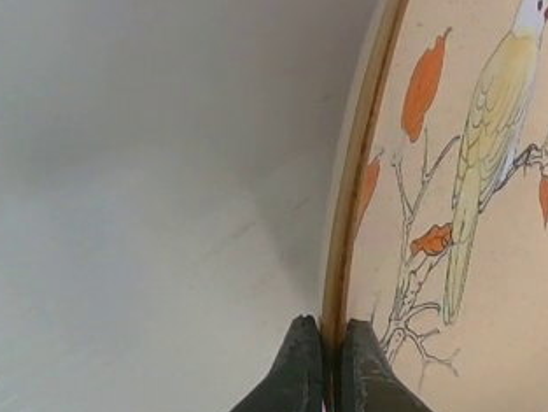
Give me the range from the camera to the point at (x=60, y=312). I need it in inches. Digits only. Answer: 6.4
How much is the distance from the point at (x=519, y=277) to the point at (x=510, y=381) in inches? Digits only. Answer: 1.4
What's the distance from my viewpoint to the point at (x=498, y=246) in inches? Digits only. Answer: 8.2
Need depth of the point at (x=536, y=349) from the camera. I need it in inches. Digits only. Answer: 8.9
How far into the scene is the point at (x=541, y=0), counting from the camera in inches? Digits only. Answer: 7.7
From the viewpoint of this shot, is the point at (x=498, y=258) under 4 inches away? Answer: No
